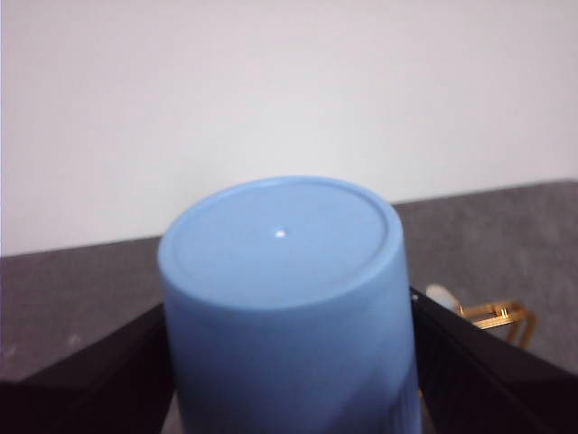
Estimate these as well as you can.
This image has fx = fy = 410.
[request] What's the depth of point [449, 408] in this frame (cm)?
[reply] 9.9 centimeters
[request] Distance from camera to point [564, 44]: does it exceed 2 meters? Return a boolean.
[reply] False
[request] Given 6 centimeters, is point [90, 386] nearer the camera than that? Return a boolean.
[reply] False
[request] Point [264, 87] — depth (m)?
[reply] 0.597 meters
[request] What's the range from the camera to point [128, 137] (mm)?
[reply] 572 millimeters
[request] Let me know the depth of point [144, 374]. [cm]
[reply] 9.7 centimeters
